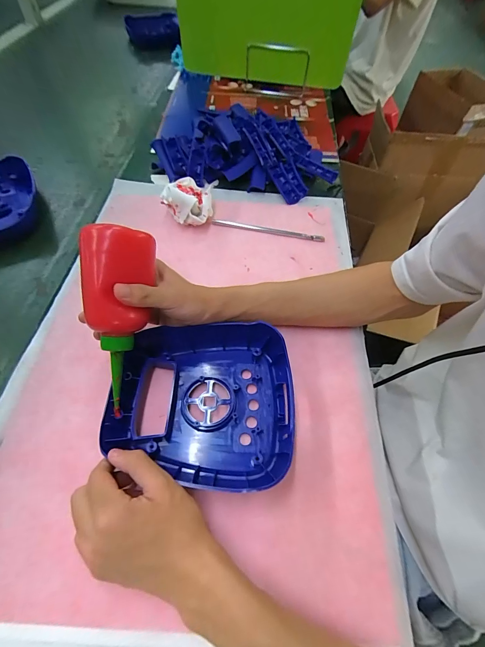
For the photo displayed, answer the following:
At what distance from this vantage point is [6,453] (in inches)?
11.93

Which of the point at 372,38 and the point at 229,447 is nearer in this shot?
the point at 229,447

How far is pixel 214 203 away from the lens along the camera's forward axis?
527mm

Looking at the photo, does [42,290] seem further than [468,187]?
No

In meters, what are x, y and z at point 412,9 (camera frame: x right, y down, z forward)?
(0.603, -1.117, 1.113)

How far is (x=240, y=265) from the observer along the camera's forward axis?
0.458 meters

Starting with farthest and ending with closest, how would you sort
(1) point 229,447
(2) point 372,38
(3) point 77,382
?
(2) point 372,38 → (3) point 77,382 → (1) point 229,447

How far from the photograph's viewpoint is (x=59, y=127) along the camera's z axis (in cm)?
100.6

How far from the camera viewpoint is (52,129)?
39.69 inches

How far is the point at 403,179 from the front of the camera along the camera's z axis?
1077 millimetres

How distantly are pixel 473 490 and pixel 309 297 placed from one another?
25.5 centimetres

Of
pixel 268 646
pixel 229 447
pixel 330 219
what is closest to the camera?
pixel 268 646

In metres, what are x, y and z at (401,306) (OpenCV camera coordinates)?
(0.186, -0.020, 0.368)

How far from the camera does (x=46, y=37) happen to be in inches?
33.39

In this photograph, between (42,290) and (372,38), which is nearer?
(42,290)

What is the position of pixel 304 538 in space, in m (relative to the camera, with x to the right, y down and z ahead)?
(0.054, 0.186, 0.272)

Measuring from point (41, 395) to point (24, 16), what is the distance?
133.7 centimetres

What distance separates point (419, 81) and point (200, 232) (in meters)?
2.372

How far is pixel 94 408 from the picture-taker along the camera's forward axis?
1.083ft

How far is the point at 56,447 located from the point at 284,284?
0.295 meters

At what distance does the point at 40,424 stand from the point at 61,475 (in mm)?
59

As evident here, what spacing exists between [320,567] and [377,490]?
0.088 meters

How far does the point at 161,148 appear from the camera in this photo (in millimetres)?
553
